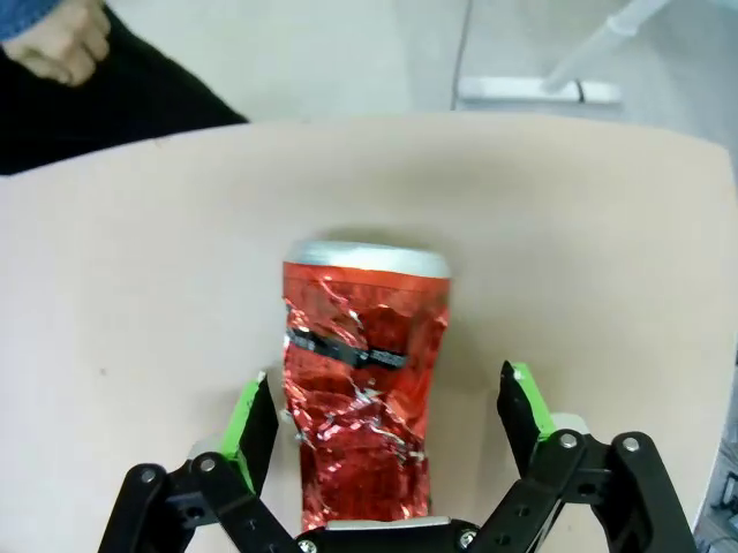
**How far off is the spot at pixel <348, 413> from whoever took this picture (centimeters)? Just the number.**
12

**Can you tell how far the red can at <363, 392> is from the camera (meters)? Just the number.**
0.12

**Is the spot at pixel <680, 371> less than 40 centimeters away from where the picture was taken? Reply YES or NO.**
YES

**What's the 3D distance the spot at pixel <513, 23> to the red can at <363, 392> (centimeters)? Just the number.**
122

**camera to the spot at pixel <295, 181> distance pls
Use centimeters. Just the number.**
15

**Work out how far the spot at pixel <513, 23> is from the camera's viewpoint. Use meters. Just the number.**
0.97

